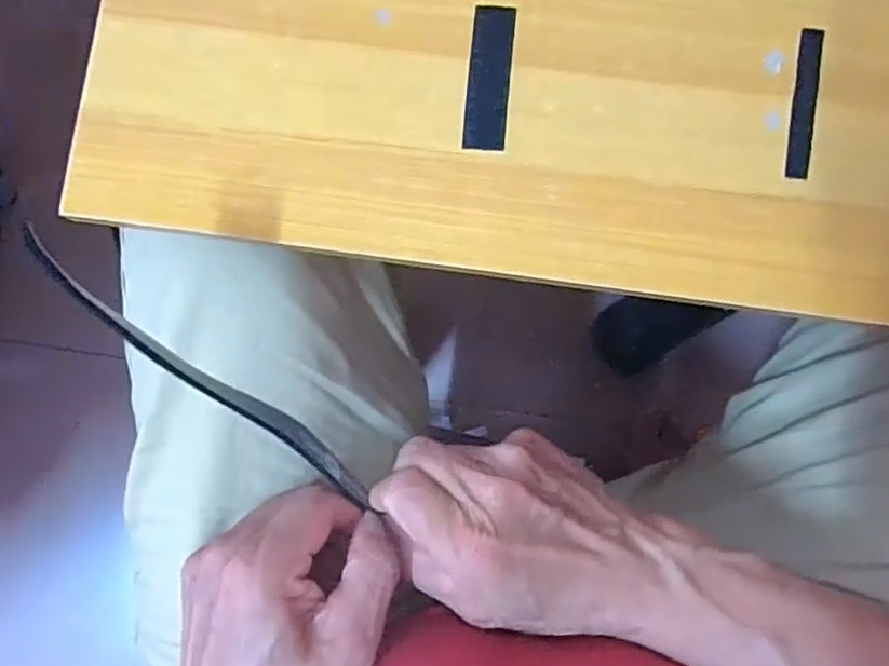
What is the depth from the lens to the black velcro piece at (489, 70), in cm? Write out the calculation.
Edge pixels: (495, 6), (482, 151)
True size across the view ≈ 6.8 cm
Size in the image = √((495 - 482)² + (151 - 6)²) = 146 px
Focal length ≈ 660 px
Distance from the camera = focal length · true size / size in the image = 660 · 6.8 / 146 = 30.7 cm
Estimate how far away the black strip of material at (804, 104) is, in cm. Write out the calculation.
Edge pixels: (813, 28), (795, 180)
True size across the view ≈ 7.0 cm
Size in the image = √((813 - 795)² + (180 - 28)²) = 153 px
Distance from the camera = focal length · true size / size in the image = 660 · 7.0 / 153 = 30.2 cm
